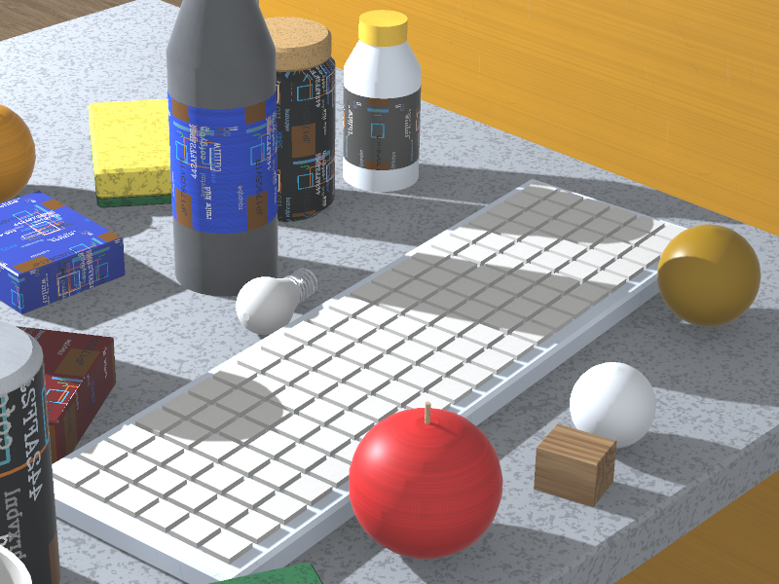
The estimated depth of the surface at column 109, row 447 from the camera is 36.5 in.
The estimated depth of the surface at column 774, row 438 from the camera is 38.8 in.
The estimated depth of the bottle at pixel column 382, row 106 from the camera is 47.1 in.
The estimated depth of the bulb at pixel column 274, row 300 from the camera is 41.0 in.
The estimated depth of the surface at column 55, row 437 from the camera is 36.6 in.
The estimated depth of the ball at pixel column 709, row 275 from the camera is 41.0 in.
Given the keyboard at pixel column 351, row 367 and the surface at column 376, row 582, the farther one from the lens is the keyboard at pixel column 351, row 367.
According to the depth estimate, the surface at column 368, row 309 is 41.4 in from the camera.
